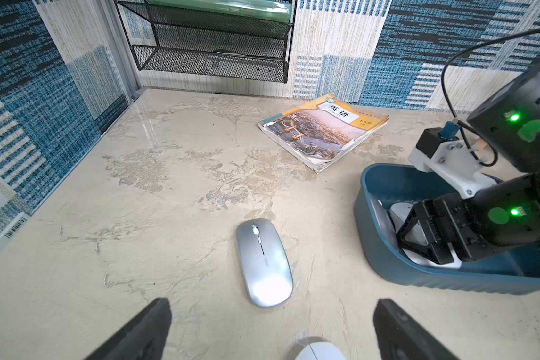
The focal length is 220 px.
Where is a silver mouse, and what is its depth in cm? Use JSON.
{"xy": [264, 263], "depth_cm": 25.3}
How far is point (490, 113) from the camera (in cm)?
16.5
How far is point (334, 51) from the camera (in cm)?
54.7
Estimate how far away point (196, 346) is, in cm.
21.5
